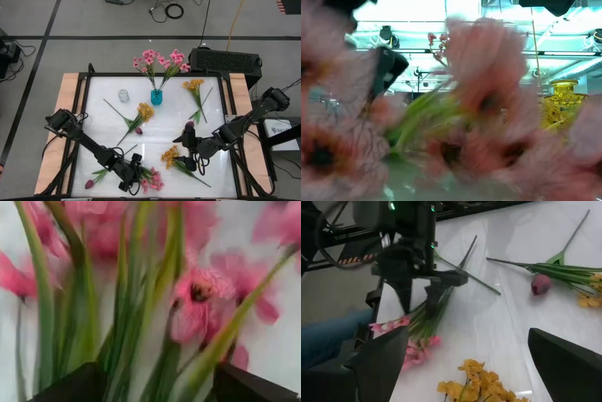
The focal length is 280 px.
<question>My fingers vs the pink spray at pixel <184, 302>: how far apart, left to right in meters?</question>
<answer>Right: 0.012 m</answer>
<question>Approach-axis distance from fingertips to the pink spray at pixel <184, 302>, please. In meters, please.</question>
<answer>Approx. 0.013 m</answer>
